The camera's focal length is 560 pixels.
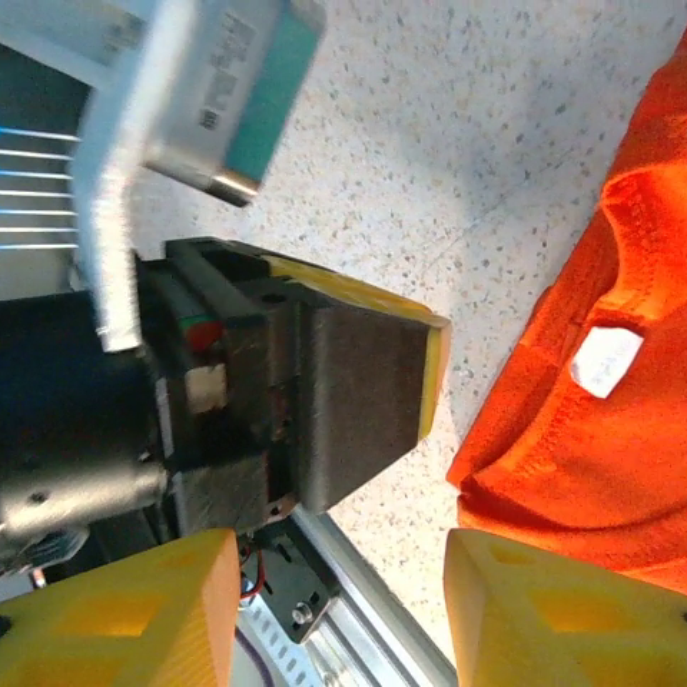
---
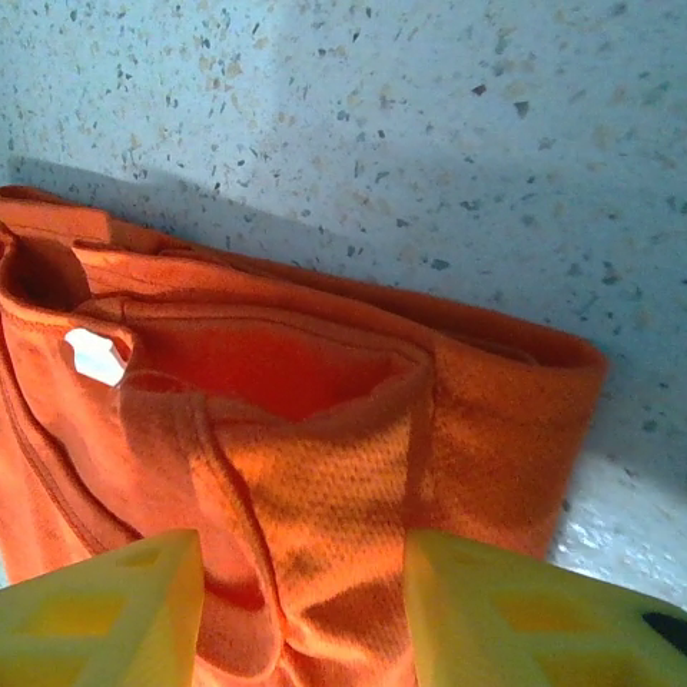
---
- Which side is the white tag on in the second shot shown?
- Left.
